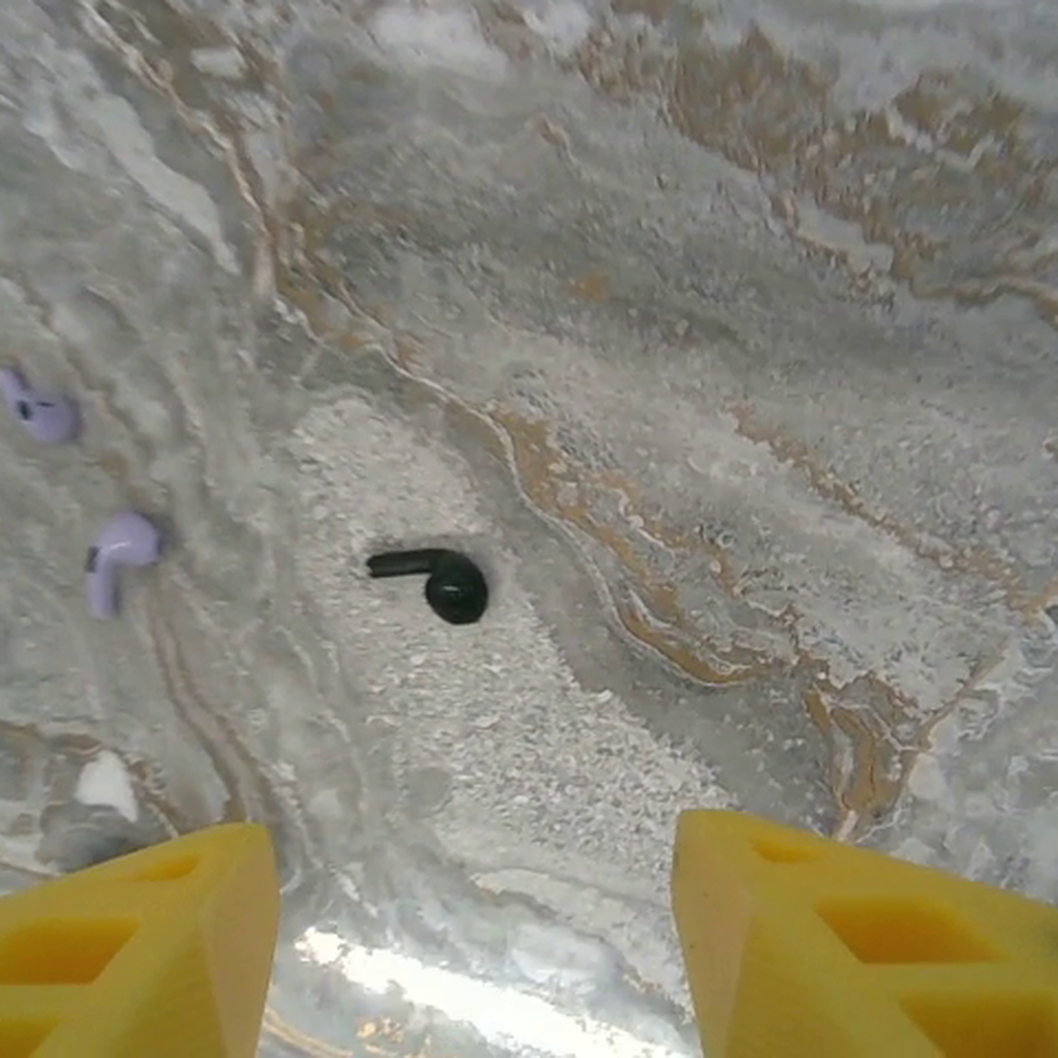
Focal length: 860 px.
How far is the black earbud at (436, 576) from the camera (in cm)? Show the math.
True span ≈ 2.8 cm
Endpoints: (394, 551), (486, 607)
Span in pixels = √((486 − 394)² + (607 − 551)²) = 108 px
Distance = focal length × true span ÷ span in pixels = 860 × 2.8 ÷ 108 = 22.3 cm
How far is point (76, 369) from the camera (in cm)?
24.8
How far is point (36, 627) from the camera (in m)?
0.25
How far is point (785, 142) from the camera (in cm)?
19.2
